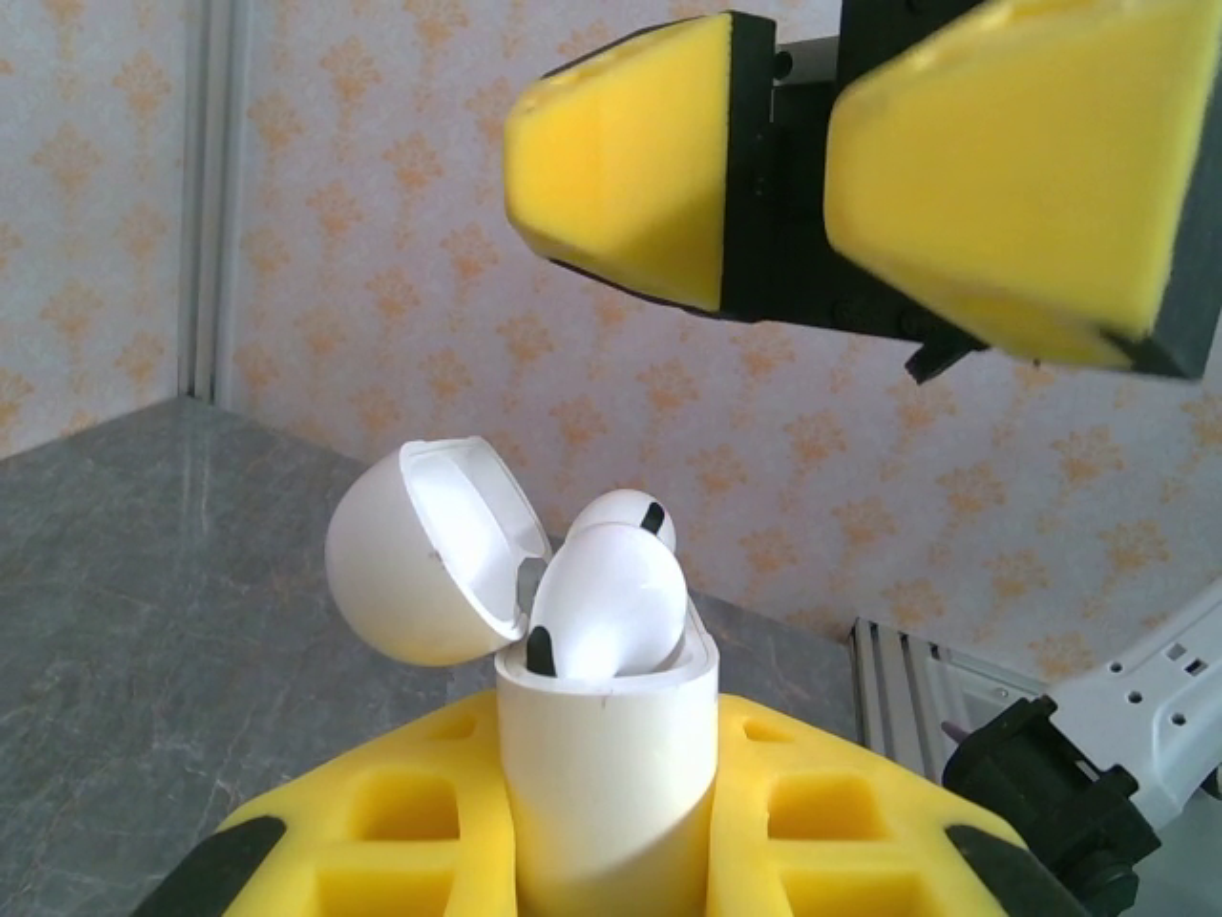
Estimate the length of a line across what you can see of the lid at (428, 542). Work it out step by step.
Actual size ≈ 2.0 cm
Edge pixels: (385, 457), (484, 653)
Size in pixels = sqrt((484 - 385)^2 + (653 - 457)^2) = 220 px
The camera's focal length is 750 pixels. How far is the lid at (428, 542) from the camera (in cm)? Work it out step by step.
Depth = focal length * actual size / size in pixels = 750 * 2.0 / 220 = 6.8 cm
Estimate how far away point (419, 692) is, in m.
0.492
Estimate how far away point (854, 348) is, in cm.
64.0
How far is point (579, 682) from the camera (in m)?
0.064
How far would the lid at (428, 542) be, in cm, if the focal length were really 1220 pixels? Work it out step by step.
Depth = focal length * actual size / size in pixels = 1220 * 2.0 / 220 = 11.1 cm
